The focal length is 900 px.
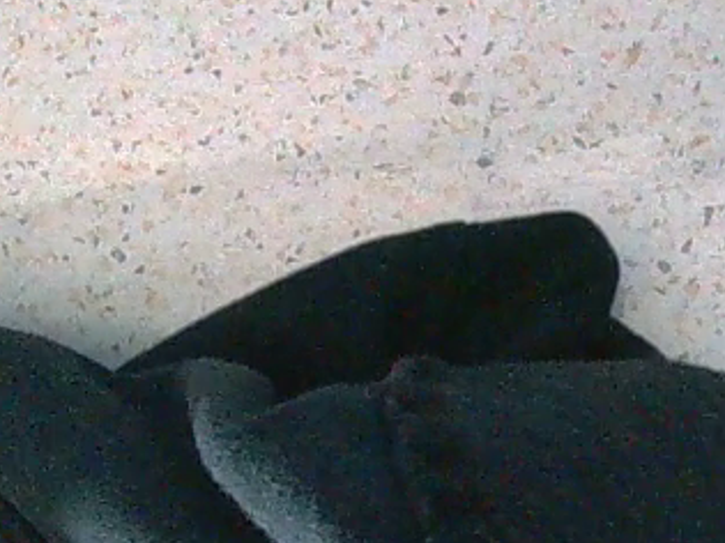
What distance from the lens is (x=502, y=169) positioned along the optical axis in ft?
0.734

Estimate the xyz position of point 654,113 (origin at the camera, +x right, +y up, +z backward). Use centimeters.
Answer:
(7.0, 3.7, -21.4)

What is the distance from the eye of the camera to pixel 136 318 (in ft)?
0.818

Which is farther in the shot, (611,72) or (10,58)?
(10,58)

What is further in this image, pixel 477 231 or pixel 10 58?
pixel 10 58

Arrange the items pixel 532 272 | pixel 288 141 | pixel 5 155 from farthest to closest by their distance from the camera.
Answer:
pixel 5 155 → pixel 288 141 → pixel 532 272

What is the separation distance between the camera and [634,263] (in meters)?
0.211

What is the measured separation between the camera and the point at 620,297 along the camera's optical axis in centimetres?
21.1

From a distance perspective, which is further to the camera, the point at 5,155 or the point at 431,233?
the point at 5,155

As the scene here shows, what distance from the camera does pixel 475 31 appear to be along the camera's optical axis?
23.0cm

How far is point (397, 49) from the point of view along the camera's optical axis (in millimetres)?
236

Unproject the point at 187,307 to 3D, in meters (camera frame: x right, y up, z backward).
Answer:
(-0.046, -0.010, -0.245)

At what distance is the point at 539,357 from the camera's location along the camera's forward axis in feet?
0.671

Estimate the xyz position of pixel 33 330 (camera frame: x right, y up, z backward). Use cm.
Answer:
(-9.1, -1.7, -25.9)

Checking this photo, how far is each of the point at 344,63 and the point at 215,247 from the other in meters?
0.058

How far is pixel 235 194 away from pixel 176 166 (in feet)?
0.063

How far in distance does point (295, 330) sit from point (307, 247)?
25mm

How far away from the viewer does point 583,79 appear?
0.220 metres

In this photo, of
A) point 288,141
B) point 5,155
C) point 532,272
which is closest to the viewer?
point 532,272

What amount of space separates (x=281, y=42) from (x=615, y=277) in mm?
106

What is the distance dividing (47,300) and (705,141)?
0.178m

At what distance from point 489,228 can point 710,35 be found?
0.225ft

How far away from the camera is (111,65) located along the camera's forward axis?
0.260 metres
